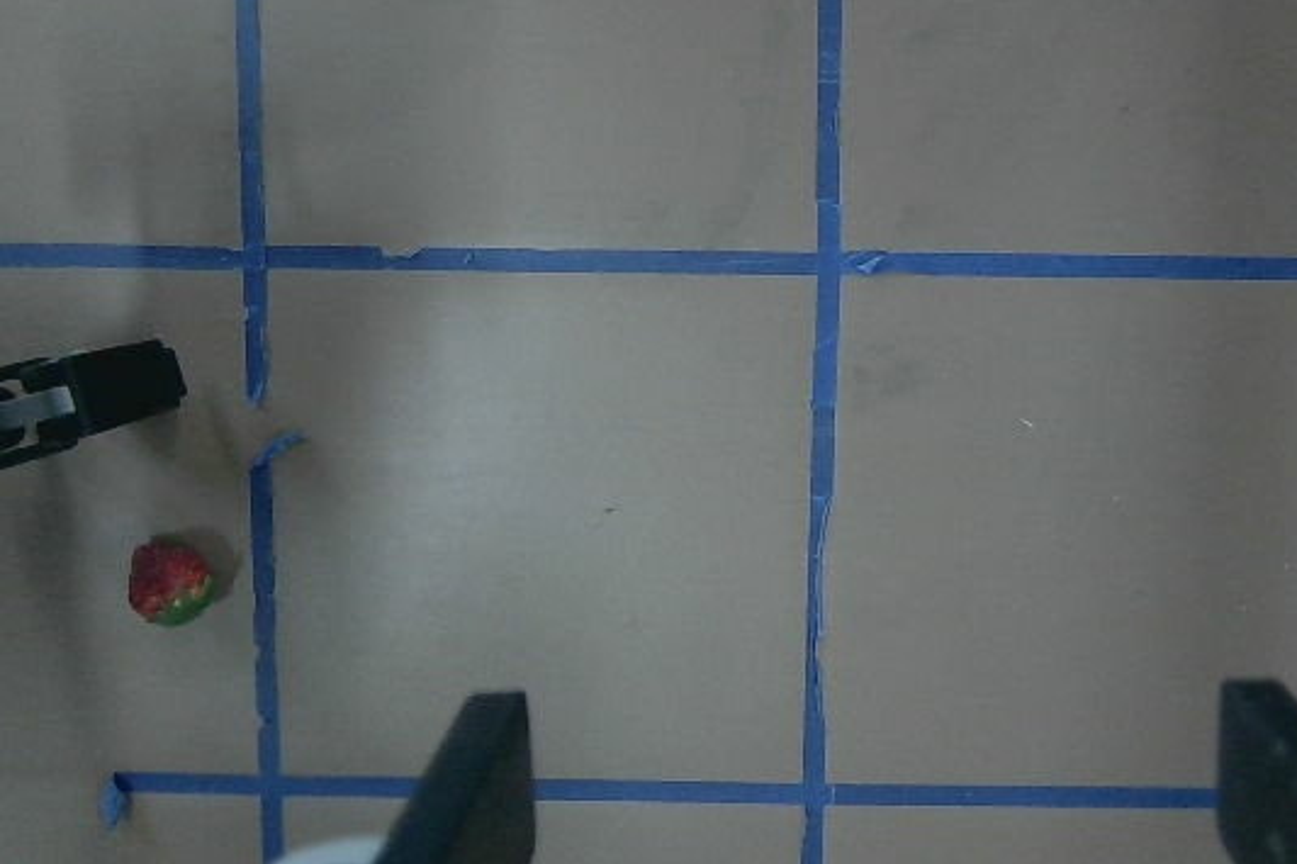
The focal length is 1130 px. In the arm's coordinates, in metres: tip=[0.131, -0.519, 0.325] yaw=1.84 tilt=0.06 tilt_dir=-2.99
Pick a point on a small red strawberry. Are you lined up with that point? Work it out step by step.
Small red strawberry: at (171, 575)
Where the gripper would land: (813, 407)
Error right in the picture ≈ -0.273 m
Error up in the picture ≈ -0.063 m
Picture right, in the arm's axes = (cos(yaw), sin(yaw)) = (cos(1.84), sin(1.84)) = (-0.266, 0.964)
Picture up, in the arm's axes = (-sin(yaw), cos(yaw)) = (-0.964, -0.266)
Move = error right × picture right + error up × picture up = -0.273 × (-0.266, 0.964) + (-0.063) × (-0.964, -0.266) = (0.133, -0.246) m
Goal = tip + move = (0.131, -0.519) + (0.133, -0.246) = (0.264, -0.765) m
Distance to move = √(0.133² + (-0.246)²) = 0.280 m
Lined up (within 0.02 m)? 0.280 ≥ 0.02, so no
